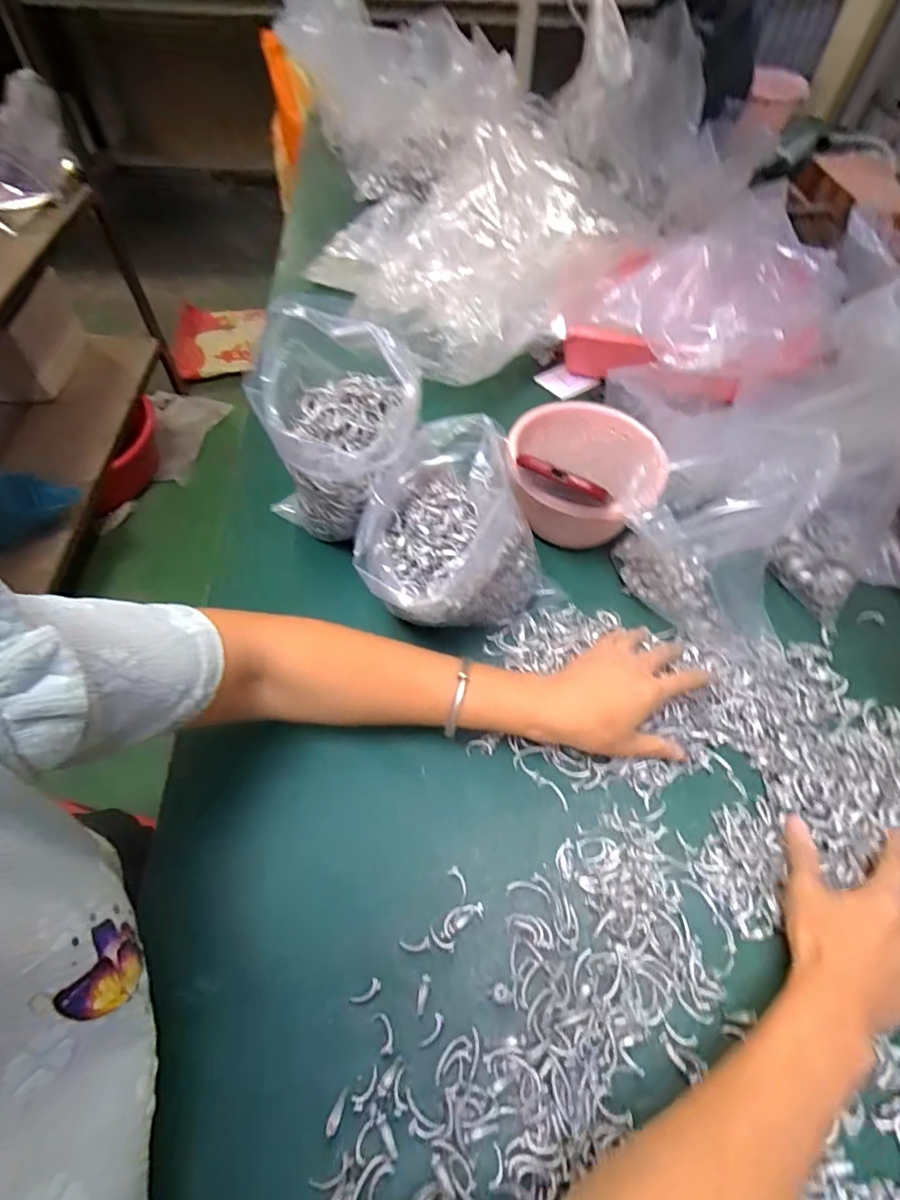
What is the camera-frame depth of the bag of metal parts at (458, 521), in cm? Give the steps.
Opposite edges: (450, 417), (450, 627)
Physical size parallel to the image plane ≈ 17.8 cm
Size in the image = 627 - 417 = 210 px
Focal length ≈ 550 px
Depth = focal length · physical size / size in the image = 550 · 17.8 / 210 = 46.6 cm
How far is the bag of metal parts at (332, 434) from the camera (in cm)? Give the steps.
Opposite edges: (322, 297), (322, 541)
Physical size parallel to the image plane ≈ 21.2 cm
Size in the image = 541 - 297 = 244 px
Depth = focal length · physical size / size in the image = 550 · 21.2 / 244 = 47.8 cm
